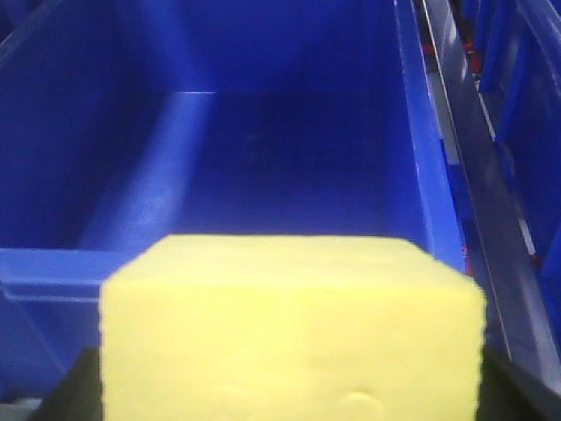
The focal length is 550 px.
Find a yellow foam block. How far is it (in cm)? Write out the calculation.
Location: (291, 377)
Endpoints: (103, 377), (477, 377)
Apparent span = 477 - 103 = 374 px
True span ≈ 5.2 cm
Distance from the camera = focal length · true span / apparent span = 550 · 5.2 / 374 = 7.6 cm
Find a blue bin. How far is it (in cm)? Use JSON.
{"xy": [146, 113], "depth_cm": 66.8}
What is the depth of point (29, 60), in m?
0.462
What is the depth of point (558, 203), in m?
0.412
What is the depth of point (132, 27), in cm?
64.0
